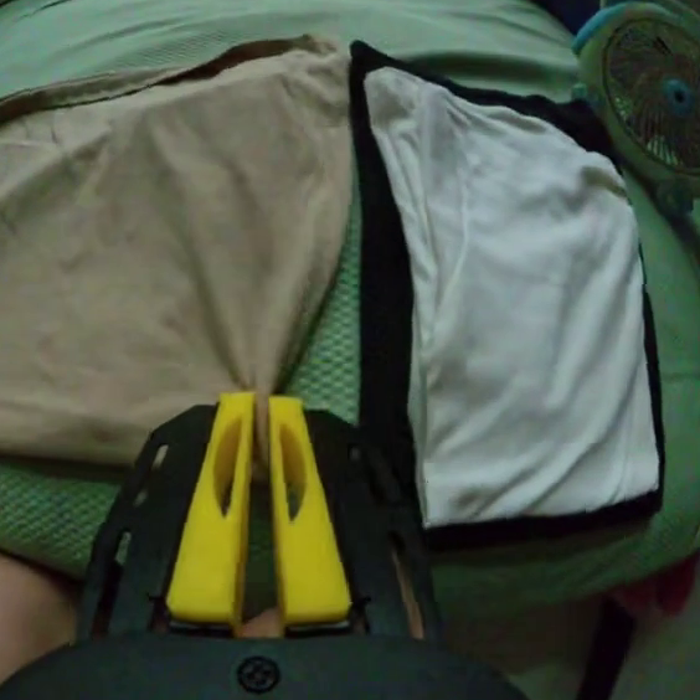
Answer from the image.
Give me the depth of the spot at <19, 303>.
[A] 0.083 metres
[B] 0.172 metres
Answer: B
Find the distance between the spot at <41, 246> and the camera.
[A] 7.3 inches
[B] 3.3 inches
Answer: A
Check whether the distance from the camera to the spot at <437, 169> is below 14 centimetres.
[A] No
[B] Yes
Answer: A
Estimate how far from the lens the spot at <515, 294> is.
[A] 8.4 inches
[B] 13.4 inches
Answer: A
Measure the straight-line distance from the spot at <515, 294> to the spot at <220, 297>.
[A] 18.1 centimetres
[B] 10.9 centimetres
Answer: A
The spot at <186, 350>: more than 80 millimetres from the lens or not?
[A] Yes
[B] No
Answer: A
